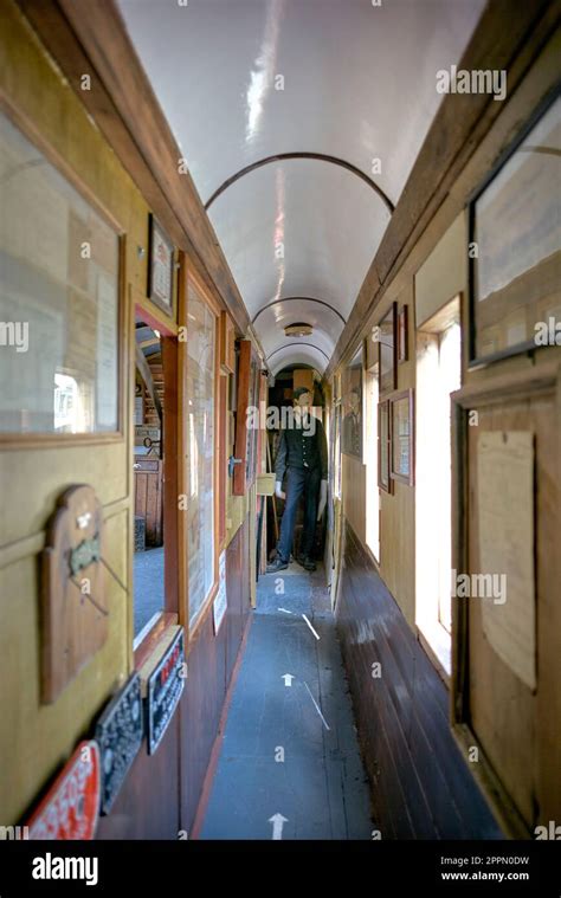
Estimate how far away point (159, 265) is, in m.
1.437
